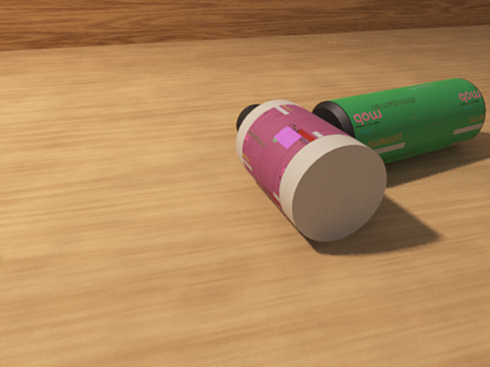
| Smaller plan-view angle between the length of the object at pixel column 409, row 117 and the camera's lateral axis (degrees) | 27 |
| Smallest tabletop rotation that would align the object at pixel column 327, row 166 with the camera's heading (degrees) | 20 |
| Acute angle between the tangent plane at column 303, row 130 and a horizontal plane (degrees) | 17 |
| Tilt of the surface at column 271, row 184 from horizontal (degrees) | 88 |
